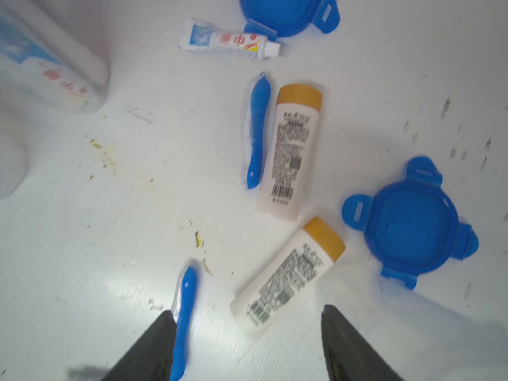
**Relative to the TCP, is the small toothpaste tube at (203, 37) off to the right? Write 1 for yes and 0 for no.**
0

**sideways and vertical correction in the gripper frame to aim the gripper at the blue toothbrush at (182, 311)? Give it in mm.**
left by 55 mm; down by 100 mm

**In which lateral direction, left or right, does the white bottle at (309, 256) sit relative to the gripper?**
right

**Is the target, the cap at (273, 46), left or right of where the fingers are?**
right

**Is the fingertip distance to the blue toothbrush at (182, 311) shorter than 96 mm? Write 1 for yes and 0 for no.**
0

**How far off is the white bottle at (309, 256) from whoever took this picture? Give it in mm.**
about 191 mm

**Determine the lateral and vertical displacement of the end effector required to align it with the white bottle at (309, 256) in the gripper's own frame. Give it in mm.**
right by 64 mm; down by 40 mm

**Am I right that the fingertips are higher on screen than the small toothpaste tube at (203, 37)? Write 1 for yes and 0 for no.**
0

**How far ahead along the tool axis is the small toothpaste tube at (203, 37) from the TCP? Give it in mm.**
about 206 mm

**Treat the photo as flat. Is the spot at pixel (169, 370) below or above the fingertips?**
below

